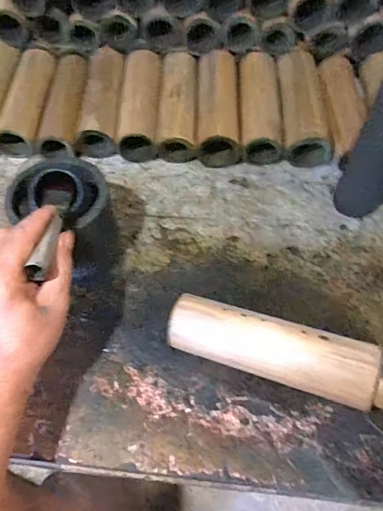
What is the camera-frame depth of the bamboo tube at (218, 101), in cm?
60.5
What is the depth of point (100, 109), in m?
0.598
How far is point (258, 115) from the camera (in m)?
0.577
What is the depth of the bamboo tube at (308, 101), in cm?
59.5
